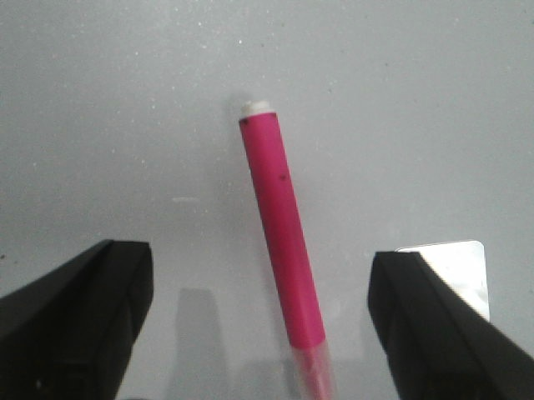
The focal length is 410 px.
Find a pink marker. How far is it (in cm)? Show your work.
Position in the image: (259, 124)
Opposite edges: (269, 256), (305, 247)
Span in the image = sqrt((305 - 269)^2 + (256 - 247)^2) = 37 px
Physical span: about 1.5 cm
Depth = focal length * physical span / span in the image = 410 * 1.5 / 37 = 16.6 cm
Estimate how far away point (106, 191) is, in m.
0.17
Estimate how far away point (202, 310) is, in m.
0.18
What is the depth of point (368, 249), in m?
0.18
